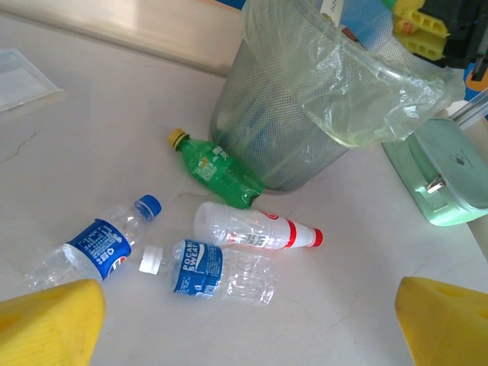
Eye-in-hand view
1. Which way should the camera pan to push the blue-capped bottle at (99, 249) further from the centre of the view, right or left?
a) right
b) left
a)
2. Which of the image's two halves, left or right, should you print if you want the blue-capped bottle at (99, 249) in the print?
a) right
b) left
b)
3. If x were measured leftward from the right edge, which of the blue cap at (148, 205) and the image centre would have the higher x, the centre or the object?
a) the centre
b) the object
b)
